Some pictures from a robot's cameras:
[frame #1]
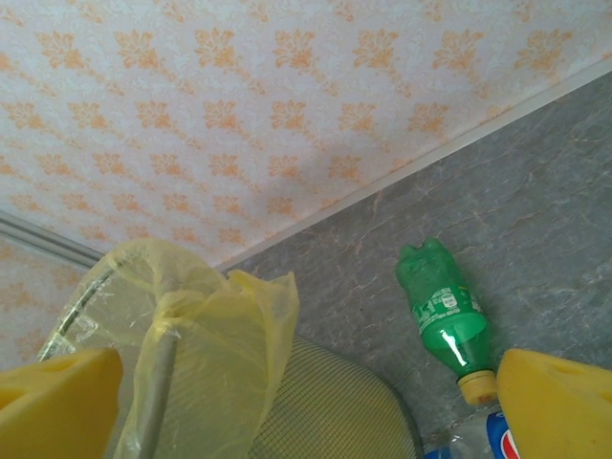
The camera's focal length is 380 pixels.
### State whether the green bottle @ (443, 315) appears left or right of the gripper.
Right

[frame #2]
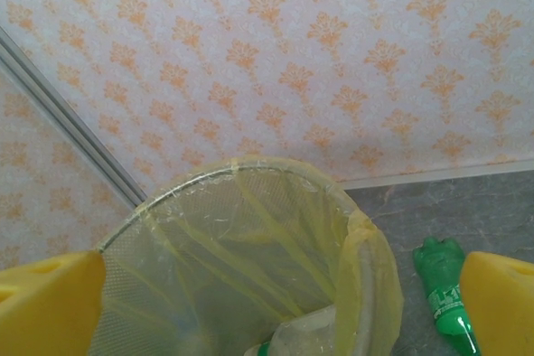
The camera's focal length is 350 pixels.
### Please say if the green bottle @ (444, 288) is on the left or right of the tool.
Right

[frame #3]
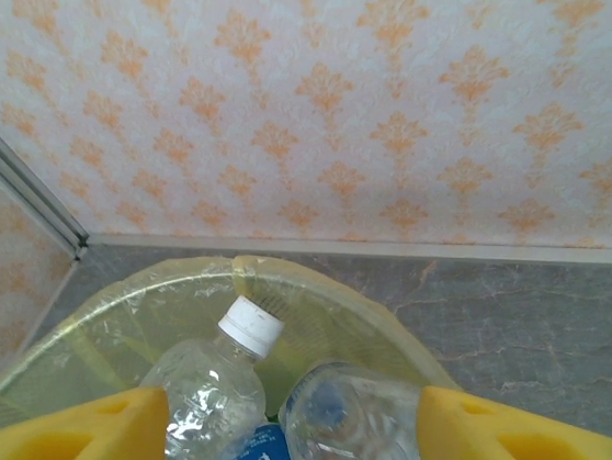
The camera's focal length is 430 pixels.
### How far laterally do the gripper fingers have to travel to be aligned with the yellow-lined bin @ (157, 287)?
Left 3.0 inches

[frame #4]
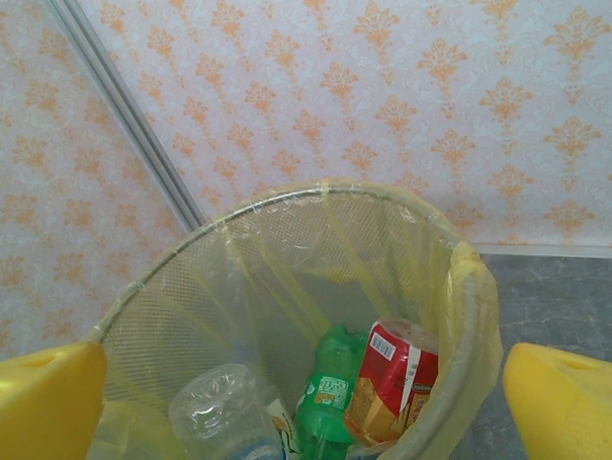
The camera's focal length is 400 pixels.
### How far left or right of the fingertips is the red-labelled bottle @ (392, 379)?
Right 2.6 inches

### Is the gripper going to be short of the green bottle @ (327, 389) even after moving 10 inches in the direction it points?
No

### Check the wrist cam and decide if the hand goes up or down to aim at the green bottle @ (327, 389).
Down

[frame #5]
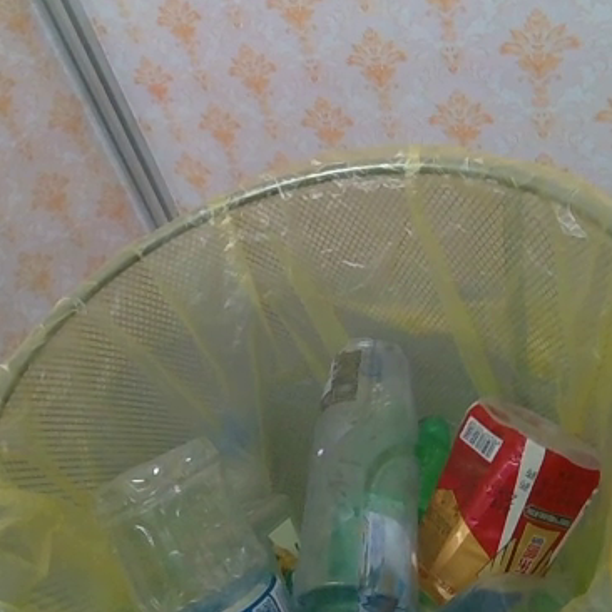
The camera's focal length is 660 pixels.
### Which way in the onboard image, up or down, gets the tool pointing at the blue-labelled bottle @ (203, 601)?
Down

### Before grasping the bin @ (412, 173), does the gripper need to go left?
No

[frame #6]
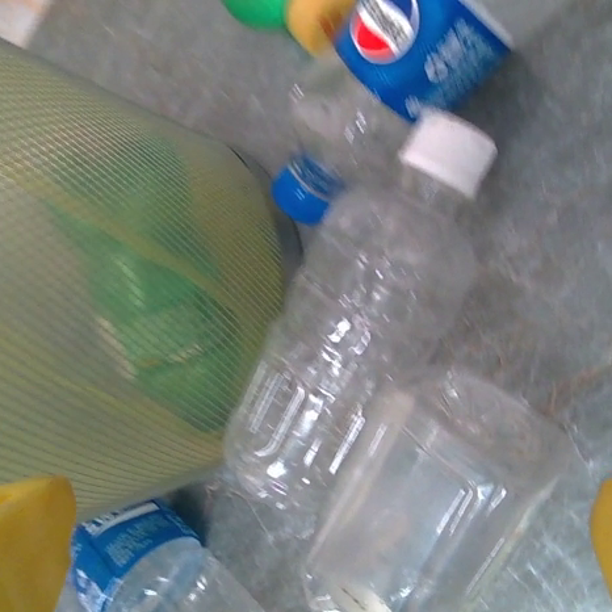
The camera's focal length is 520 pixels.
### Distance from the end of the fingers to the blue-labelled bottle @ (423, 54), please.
6.0 inches

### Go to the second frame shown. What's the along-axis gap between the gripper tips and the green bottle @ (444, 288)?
8.4 inches

